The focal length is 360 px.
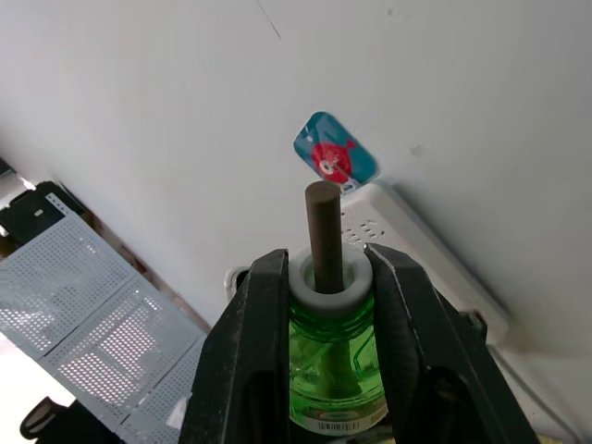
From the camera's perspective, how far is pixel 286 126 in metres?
0.350

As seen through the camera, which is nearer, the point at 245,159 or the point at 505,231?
the point at 505,231

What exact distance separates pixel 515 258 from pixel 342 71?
0.641 feet

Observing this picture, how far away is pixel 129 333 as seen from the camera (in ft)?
3.328

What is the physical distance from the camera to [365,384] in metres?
0.092

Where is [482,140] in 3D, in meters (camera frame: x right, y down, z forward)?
(0.121, -0.052, 0.234)

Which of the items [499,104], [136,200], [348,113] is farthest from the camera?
[136,200]

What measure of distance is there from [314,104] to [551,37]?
172 millimetres

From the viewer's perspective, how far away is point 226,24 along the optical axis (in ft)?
1.019

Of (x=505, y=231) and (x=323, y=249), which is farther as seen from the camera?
(x=505, y=231)

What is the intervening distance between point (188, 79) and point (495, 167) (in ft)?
1.074

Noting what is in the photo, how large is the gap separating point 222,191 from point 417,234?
323mm

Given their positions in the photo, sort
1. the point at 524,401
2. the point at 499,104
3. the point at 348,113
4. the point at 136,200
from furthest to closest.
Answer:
1. the point at 136,200
2. the point at 524,401
3. the point at 348,113
4. the point at 499,104

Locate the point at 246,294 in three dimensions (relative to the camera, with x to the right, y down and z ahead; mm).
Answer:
(-11, 16, 77)

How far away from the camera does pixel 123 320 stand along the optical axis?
1010 mm

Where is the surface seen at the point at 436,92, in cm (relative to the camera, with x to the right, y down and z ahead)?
(9.0, -8.3, 23.3)

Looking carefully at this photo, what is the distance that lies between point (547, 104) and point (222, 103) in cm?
30.1

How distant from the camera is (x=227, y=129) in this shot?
425 mm

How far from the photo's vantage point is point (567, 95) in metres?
0.189

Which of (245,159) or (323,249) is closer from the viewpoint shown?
(323,249)

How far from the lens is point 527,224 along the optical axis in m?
0.253

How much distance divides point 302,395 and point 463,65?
0.670 feet

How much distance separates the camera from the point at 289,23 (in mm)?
269
